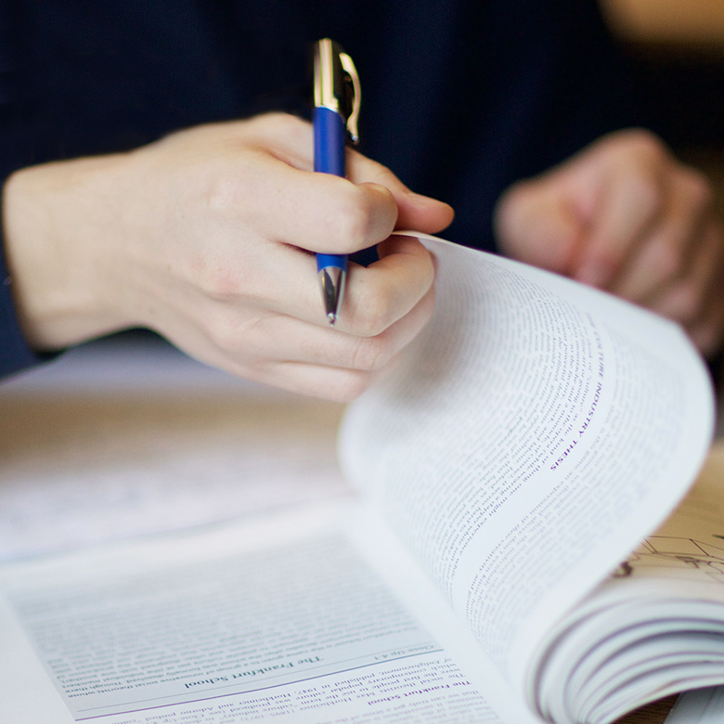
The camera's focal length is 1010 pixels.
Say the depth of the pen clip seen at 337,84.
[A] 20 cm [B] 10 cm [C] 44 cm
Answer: C
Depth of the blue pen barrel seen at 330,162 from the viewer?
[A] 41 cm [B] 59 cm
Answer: A
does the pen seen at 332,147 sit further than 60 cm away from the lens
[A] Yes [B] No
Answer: B
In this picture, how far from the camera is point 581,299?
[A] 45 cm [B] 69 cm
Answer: A
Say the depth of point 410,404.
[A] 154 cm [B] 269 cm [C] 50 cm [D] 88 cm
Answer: C
